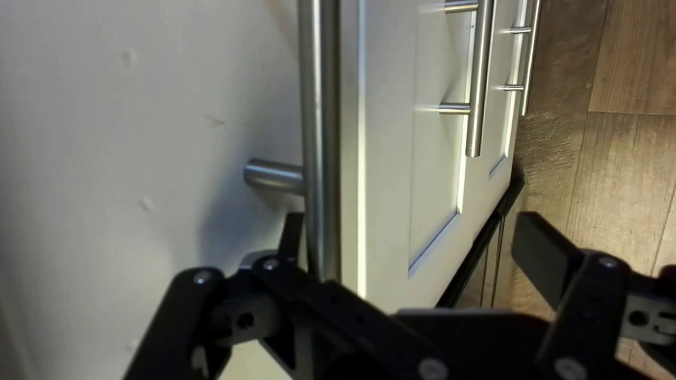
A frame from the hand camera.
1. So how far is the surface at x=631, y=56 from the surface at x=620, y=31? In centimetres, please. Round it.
5 centimetres
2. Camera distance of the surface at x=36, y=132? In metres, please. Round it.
0.08 metres
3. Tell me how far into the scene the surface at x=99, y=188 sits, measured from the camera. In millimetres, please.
92 millimetres
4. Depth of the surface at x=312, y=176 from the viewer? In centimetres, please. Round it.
12 centimetres
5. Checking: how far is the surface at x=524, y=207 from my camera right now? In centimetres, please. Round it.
97 centimetres
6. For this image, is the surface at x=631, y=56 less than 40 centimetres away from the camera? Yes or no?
no
